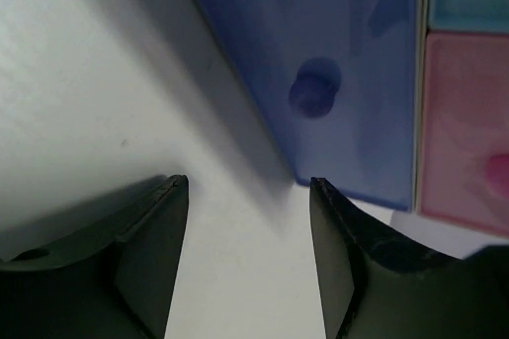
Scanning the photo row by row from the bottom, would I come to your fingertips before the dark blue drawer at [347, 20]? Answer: yes
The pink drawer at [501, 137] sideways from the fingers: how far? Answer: right by 100 mm
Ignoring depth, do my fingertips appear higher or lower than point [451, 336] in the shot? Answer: higher
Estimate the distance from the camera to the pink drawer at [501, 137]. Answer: 151 mm
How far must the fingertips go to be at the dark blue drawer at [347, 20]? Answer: 69 mm
